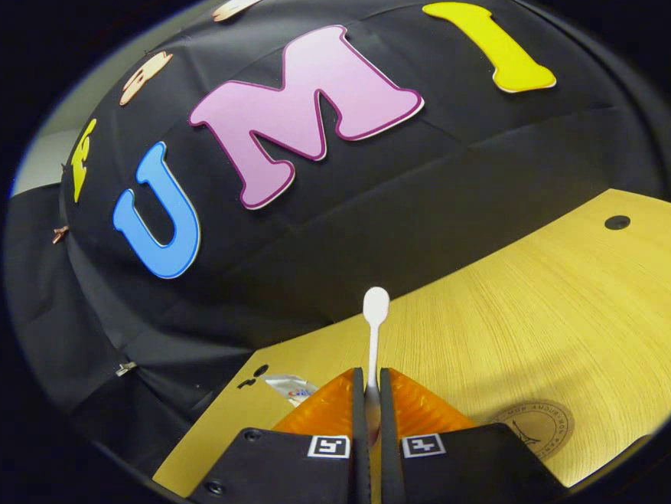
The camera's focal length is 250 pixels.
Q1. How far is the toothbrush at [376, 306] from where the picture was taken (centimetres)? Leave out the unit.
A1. 15.5

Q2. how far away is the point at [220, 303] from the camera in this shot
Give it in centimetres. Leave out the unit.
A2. 54.9

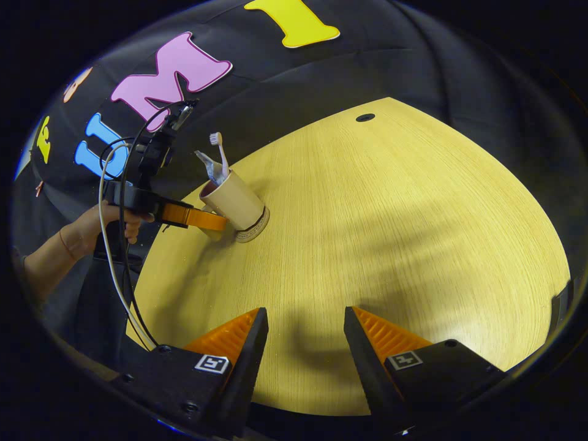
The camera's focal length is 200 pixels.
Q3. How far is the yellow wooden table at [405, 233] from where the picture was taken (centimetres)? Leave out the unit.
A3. 19.0

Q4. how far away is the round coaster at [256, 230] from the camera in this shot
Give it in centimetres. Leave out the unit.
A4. 33.0

